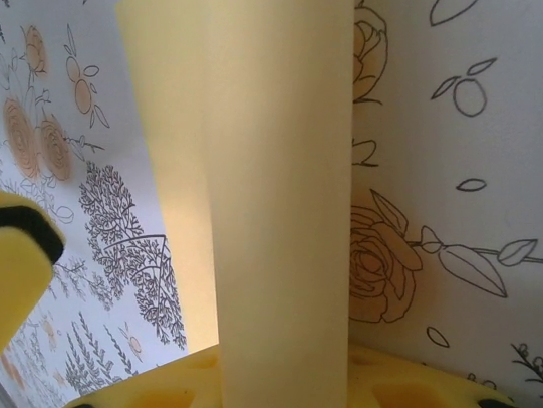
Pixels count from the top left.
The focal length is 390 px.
camera to the surface at 235,267 longer than camera to the surface at 105,4? Write 1 for yes and 0 for no. -> 0
The surface at 122,212 nearer to the lens than the surface at 436,169? Write 1 for yes and 0 for no. -> 0
Guess how far the surface at 423,374 is from the lens. Say it as you would aloud. -> seven centimetres
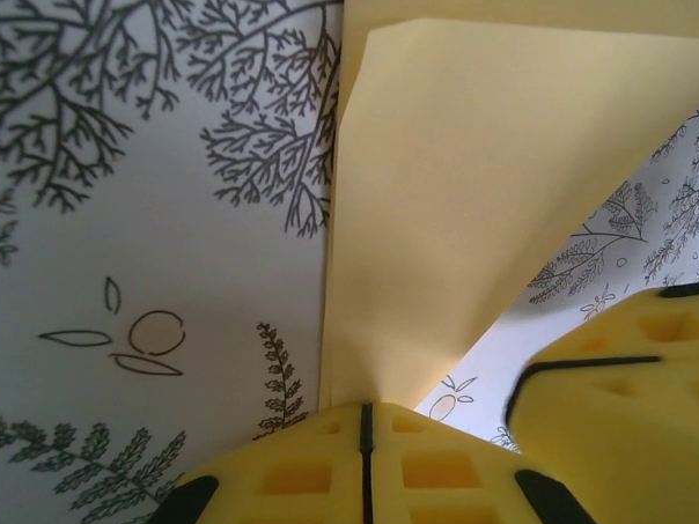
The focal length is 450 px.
camera to the surface at 48,302 longer than camera to the surface at 521,15? Write 1 for yes and 0 for no. -> 0
The surface at 580,251 nearer to the lens than the surface at 169,293? Write 1 for yes and 0 for no. -> 0
Guess how far the surface at 473,489 is from the lens. Say it as you would aloud. -> six centimetres
